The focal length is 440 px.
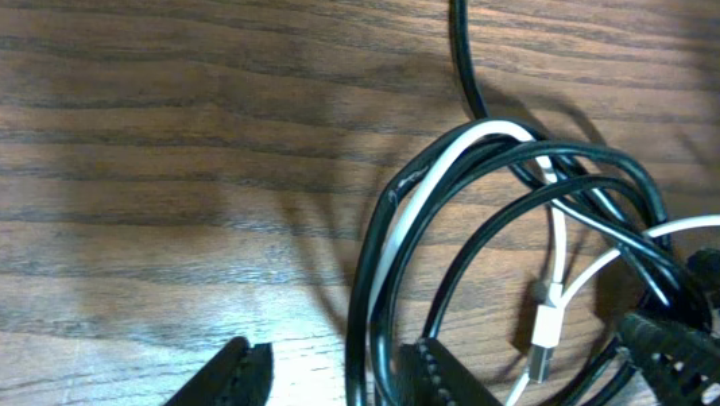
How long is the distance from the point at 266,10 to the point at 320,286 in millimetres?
81

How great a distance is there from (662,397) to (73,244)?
18.6cm

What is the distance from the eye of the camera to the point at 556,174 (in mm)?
147

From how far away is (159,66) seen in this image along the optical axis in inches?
4.40

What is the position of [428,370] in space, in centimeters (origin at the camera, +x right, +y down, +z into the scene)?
(1.2, 2.9, 7.5)

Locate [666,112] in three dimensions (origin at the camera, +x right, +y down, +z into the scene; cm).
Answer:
(11.6, -3.4, 17.2)

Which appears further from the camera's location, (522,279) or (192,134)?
(522,279)

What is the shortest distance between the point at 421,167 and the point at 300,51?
0.047 m

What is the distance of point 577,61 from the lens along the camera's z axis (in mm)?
155

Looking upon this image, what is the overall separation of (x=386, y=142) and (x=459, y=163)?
2.3 centimetres

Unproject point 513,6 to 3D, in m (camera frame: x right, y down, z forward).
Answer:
(0.049, -0.063, 0.144)

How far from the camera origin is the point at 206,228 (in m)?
0.121

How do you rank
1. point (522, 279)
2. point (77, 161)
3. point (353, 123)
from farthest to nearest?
1. point (522, 279)
2. point (353, 123)
3. point (77, 161)

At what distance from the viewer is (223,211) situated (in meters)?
0.122

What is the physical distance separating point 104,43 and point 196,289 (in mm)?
69

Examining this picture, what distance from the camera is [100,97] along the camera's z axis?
10.8 centimetres

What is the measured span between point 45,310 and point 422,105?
0.398ft

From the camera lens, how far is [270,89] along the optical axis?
0.400ft

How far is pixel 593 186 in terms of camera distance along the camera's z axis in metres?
0.145

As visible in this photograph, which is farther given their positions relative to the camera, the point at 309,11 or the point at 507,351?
the point at 507,351

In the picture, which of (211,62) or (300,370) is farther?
(300,370)

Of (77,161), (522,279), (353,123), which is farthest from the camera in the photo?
(522,279)

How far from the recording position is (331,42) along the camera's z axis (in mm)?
126
